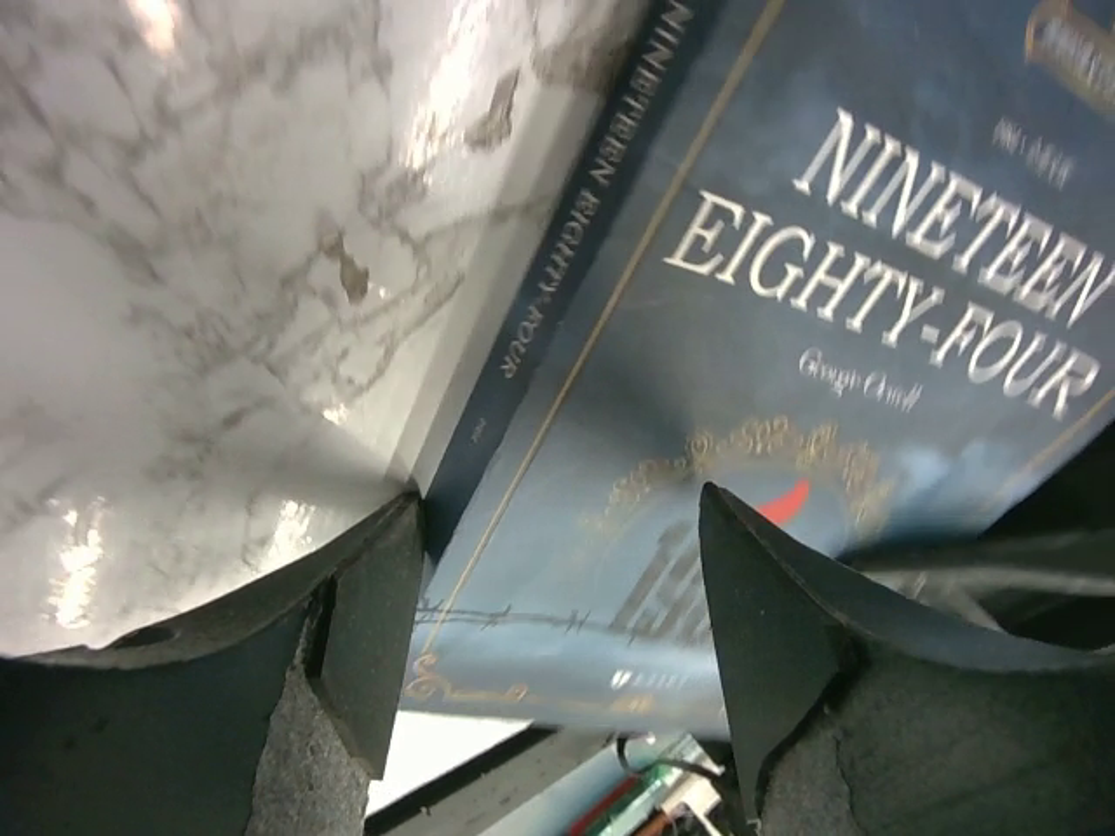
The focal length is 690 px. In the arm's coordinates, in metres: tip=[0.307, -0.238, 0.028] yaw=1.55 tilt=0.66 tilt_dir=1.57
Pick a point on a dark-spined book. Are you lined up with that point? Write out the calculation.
Dark-spined book: pixel (823, 270)
Where the gripper would land if lowered vertically: (559, 505)
Error right in the image ≈ 0.052 m
Error up in the image ≈ 0.047 m
Image right, in the arm's axes = (cos(yaw), sin(yaw)) = (cos(1.55), sin(1.55)) = (0.021, 1.000)
Image up, in the arm's axes = (-sin(yaw), cos(yaw)) = (-1.000, 0.021)
Move = error right · image right + error up · image up = 0.052 · (0.021, 1.000) + 0.047 · (-1.000, 0.021) = (-0.046, 0.053) m
New position = tip + move = (0.307, -0.238) + (-0.046, 0.053) = (0.261, -0.185) m
Distance to move = √((-0.046)² + 0.053²) = 0.070 m
Lined up (within 0.02 m)? 0.070 ≥ 0.02, so no
